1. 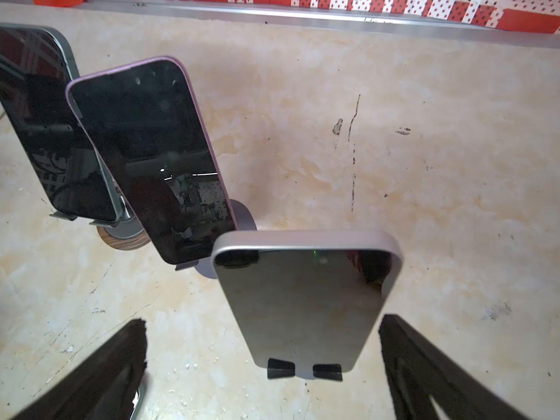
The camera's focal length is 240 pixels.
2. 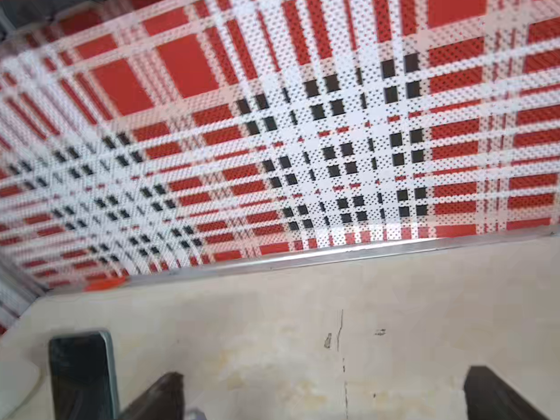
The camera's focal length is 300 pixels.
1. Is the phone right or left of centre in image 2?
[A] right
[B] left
[B] left
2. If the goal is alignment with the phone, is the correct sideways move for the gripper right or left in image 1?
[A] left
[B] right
[A] left
